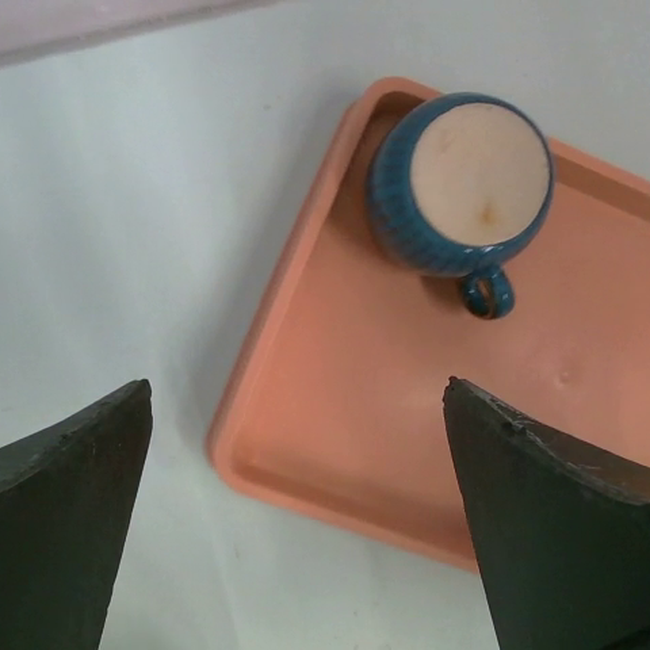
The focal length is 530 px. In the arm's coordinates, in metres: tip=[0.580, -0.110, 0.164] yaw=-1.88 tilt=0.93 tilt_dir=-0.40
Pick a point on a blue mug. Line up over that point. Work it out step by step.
Blue mug: pixel (405, 233)
Going straight down, the gripper lands at: (266, 369)
Gap right in the picture: about 0.059 m
Gap up in the picture: about 0.062 m
Picture right, in the arm's axes = (cos(yaw), sin(yaw)) = (cos(-1.88), sin(-1.88)) = (-0.304, -0.953)
Picture up, in the arm's axes = (-sin(yaw), cos(yaw)) = (0.953, -0.304)
Move = gap right * picture right + gap up * picture up = 0.059 * (-0.304, -0.953) + 0.062 * (0.953, -0.304) = (0.041, -0.075) m
Target = tip + move = (0.580, -0.110) + (0.041, -0.075) = (0.621, -0.185) m
Distance to move = sqrt(0.041^2 + (-0.075)^2) = 0.085 m
Already lined up (within 0.02 m)? 0.085 >= 0.02, so no
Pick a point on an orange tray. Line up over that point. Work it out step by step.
Orange tray: pixel (614, 345)
Going straight down, the gripper lands at: (266, 369)
Gap right in the picture: about 0.199 m
Gap up in the picture: about 0.011 m
Picture right, in the arm's axes = (cos(yaw), sin(yaw)) = (cos(-1.88), sin(-1.88)) = (-0.304, -0.953)
Picture up, in the arm's axes = (-sin(yaw), cos(yaw)) = (0.953, -0.304)
Move = gap right * picture right + gap up * picture up = 0.199 * (-0.304, -0.953) + 0.011 * (0.953, -0.304) = (-0.050, -0.193) m
Target = tip + move = (0.580, -0.110) + (-0.050, -0.193) = (0.530, -0.303) m
Distance to move = sqrt((-0.050)^2 + (-0.193)^2) = 0.199 m
Already lined up (within 0.02 m)? 0.199 >= 0.02, so no
